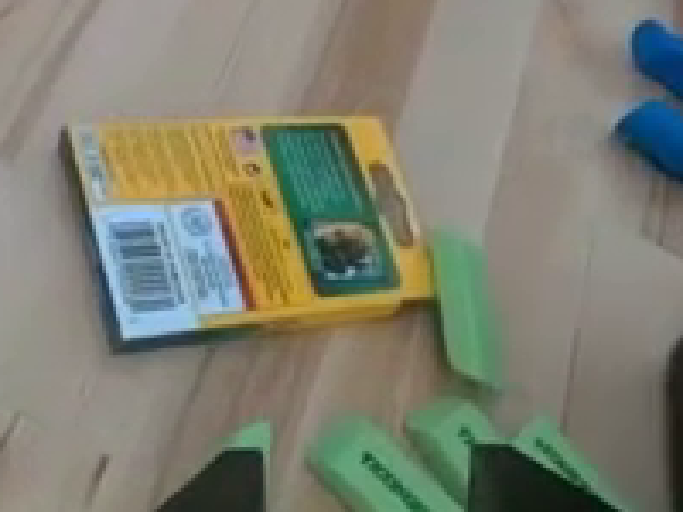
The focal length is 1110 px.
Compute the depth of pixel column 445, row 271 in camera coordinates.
about 0.373 m

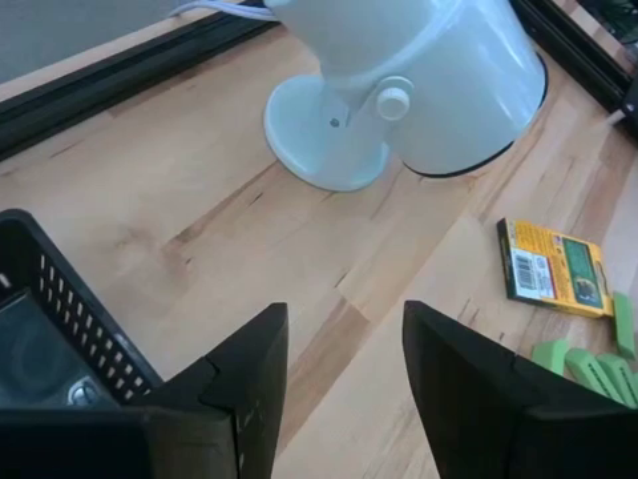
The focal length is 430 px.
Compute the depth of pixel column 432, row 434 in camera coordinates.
about 0.088 m

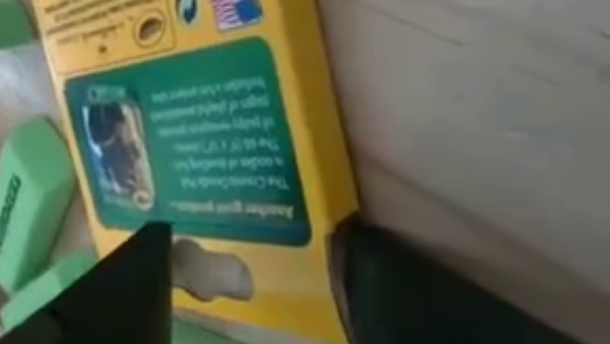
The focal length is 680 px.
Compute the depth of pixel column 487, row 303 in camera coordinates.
about 0.080 m

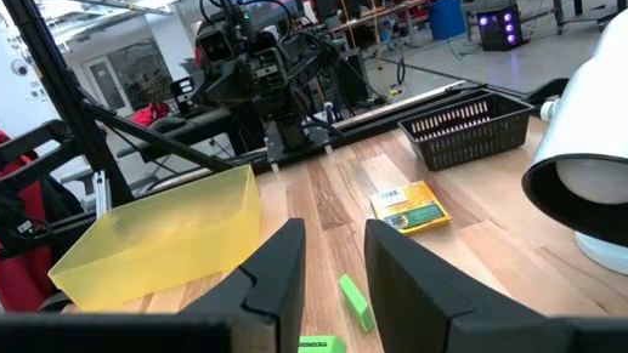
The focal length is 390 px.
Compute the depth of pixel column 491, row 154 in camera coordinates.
about 0.541 m

